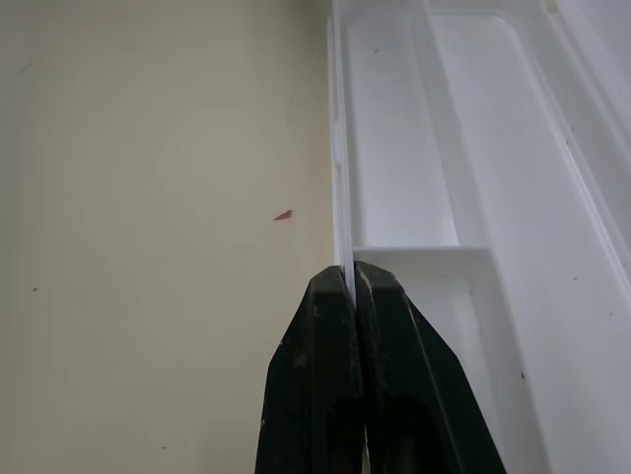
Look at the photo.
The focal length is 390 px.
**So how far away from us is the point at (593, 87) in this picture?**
I'd say 138 mm.

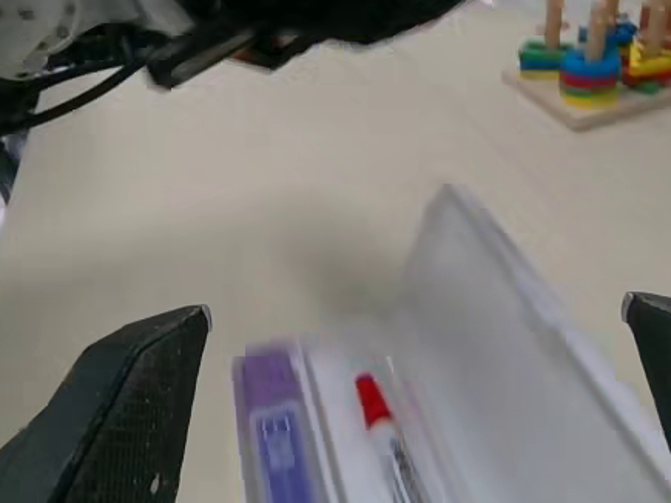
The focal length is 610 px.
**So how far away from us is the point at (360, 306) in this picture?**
I'd say 357 mm.

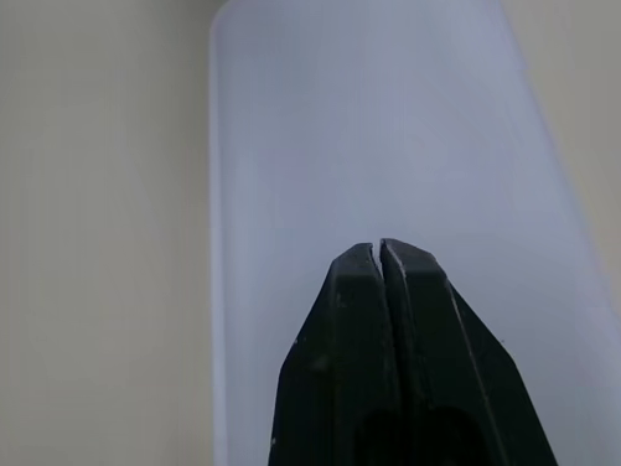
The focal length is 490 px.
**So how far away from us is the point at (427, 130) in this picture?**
I'd say 117 mm.

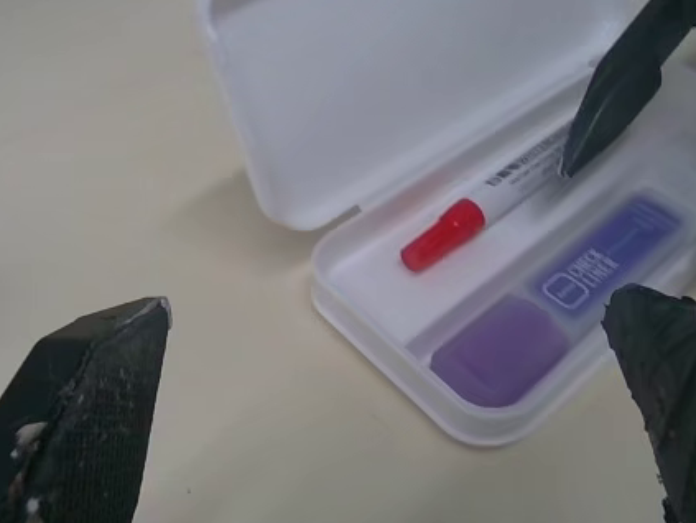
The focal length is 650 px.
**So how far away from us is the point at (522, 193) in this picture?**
I'd say 247 mm.

